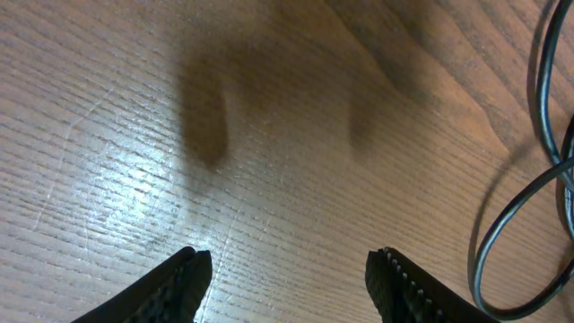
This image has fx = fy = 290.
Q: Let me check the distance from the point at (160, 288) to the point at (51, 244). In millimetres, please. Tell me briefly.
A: Best guess: 82 millimetres.
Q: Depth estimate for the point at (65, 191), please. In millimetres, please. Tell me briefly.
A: 114 millimetres from the camera.
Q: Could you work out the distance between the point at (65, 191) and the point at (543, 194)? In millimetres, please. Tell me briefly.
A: Looks like 244 millimetres.
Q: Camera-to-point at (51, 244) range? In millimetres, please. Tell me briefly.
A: Its depth is about 119 millimetres.
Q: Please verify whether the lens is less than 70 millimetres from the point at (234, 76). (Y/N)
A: N
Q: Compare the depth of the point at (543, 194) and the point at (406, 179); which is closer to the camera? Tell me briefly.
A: The point at (406, 179), I think.
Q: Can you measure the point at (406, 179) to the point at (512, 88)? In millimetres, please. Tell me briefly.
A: It's about 69 millimetres.
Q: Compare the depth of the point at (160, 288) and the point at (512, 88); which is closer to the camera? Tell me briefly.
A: The nearer one is the point at (160, 288).
